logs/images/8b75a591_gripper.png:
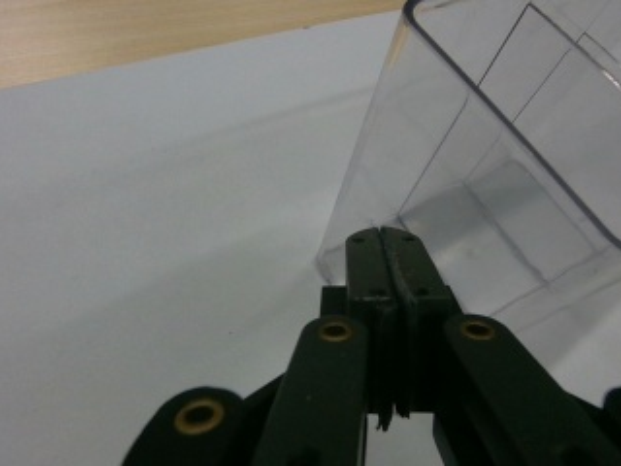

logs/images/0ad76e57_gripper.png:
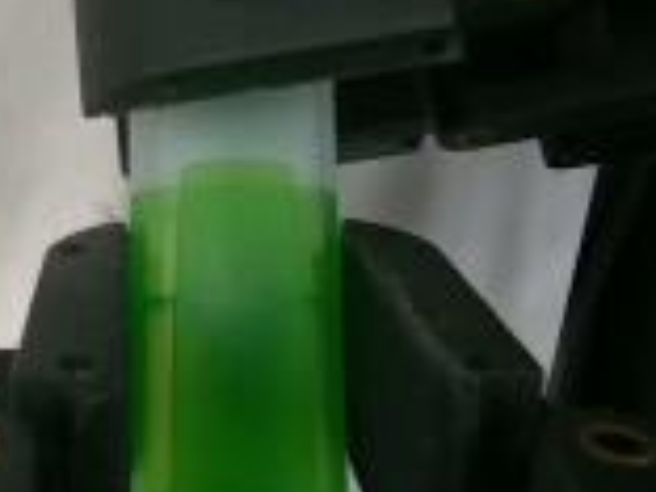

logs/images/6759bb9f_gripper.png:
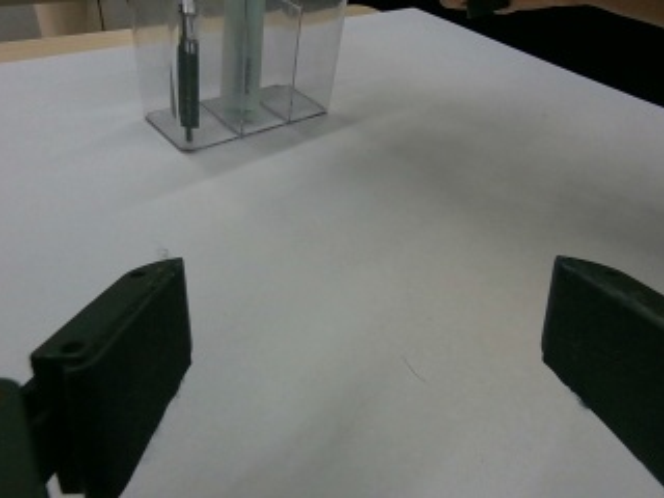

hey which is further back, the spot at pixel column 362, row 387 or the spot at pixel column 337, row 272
the spot at pixel column 337, row 272

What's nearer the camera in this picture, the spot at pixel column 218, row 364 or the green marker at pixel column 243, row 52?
the spot at pixel column 218, row 364

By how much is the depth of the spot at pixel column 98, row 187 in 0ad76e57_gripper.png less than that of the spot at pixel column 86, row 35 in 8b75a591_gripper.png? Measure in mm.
66 mm

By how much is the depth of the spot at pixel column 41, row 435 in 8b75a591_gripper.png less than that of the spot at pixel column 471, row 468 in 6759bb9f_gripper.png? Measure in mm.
37 mm

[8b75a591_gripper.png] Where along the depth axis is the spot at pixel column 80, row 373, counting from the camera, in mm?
132 mm

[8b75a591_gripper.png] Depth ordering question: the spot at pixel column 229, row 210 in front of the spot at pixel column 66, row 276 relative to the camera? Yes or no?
no

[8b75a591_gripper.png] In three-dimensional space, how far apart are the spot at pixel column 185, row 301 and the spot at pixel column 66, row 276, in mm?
39 mm

